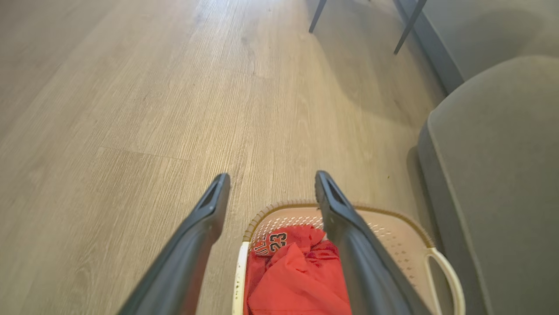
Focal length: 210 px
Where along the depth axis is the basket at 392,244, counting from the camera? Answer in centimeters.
36.6 cm
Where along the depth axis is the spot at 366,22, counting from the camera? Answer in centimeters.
98.2 cm
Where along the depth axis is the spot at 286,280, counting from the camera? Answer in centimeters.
31.5 cm
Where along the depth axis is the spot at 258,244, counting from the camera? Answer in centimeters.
35.8 cm
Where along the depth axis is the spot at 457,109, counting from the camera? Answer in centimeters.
45.1 cm
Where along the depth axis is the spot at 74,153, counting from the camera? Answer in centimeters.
41.5 cm
